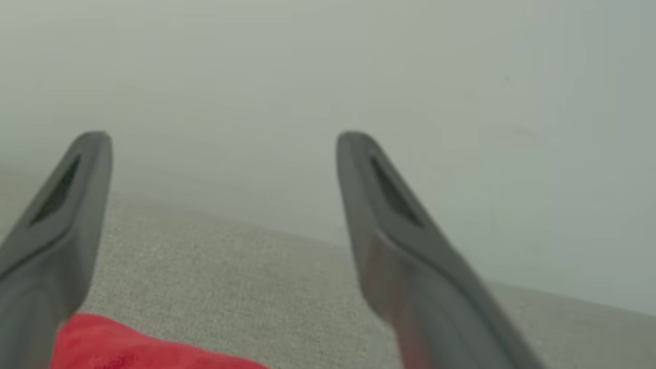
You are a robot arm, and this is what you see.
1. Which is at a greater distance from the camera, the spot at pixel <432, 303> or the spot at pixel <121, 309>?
The spot at pixel <121, 309>
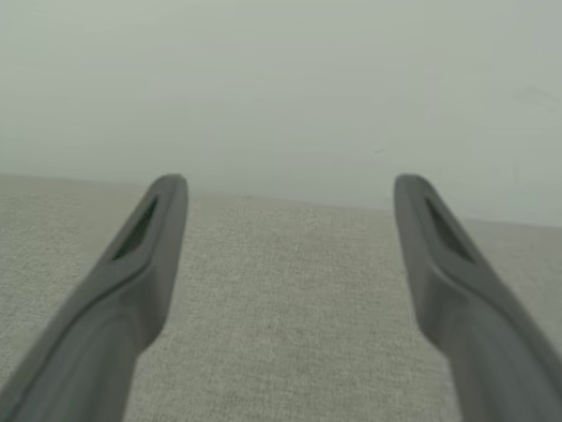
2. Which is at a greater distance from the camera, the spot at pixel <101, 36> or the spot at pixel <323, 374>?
The spot at pixel <101, 36>
